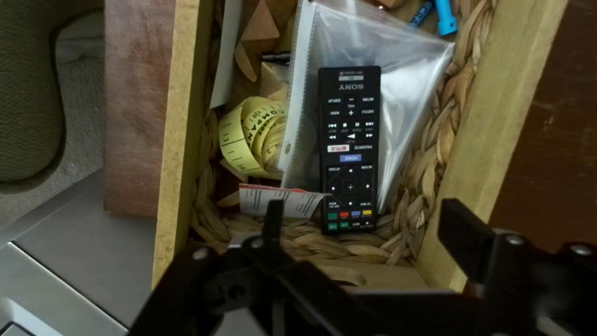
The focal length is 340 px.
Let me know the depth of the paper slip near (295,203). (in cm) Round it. 25 cm
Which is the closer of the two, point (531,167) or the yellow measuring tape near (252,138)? the yellow measuring tape near (252,138)
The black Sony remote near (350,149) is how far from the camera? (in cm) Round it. 25 cm
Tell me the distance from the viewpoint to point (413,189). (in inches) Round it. 10 in
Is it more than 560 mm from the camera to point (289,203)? no
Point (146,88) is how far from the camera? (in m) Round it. 0.28 m
